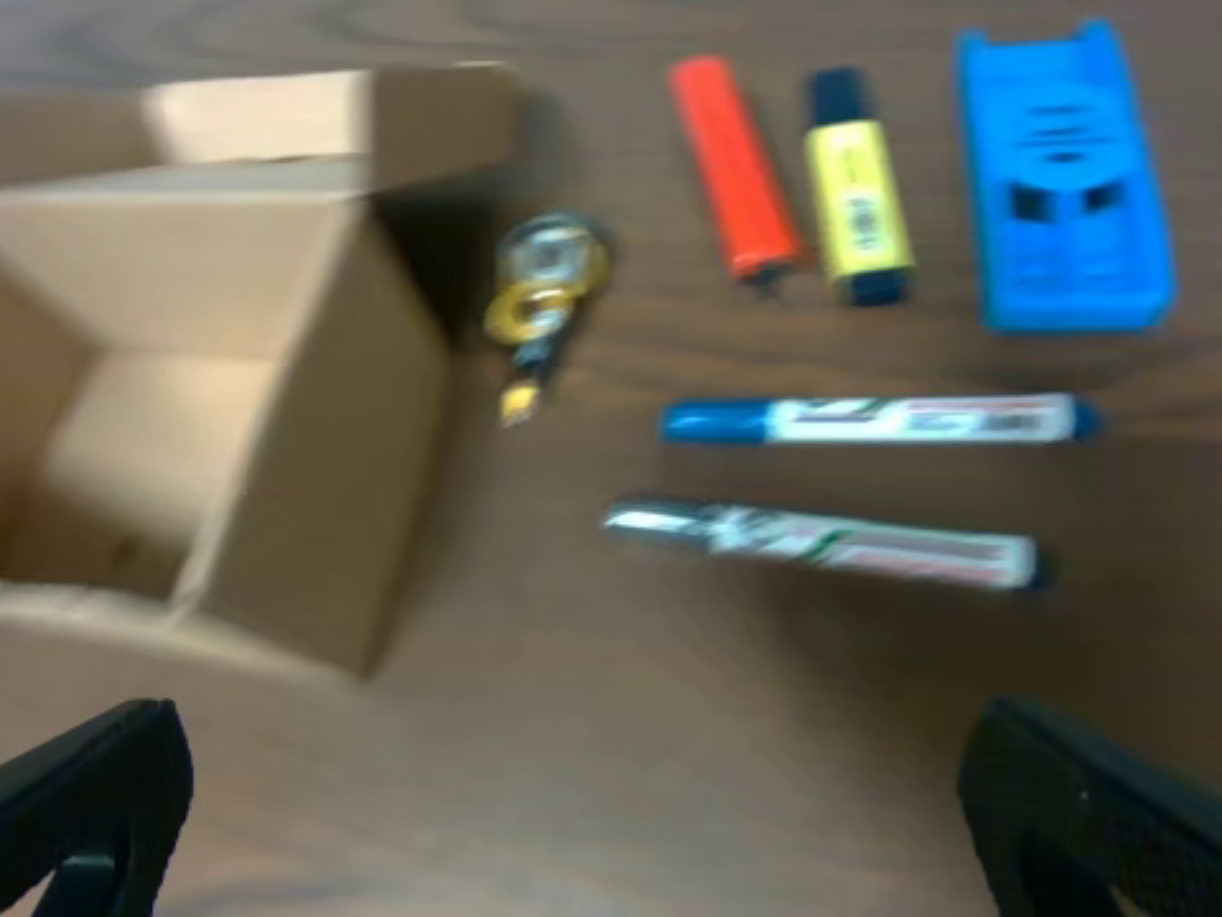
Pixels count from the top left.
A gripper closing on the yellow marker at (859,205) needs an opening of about 2.9 centimeters.
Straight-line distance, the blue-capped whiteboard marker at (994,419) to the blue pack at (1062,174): 9.6 centimeters.
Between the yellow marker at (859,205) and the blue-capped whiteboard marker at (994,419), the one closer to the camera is the blue-capped whiteboard marker.
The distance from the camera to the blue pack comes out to 28.9 centimeters.
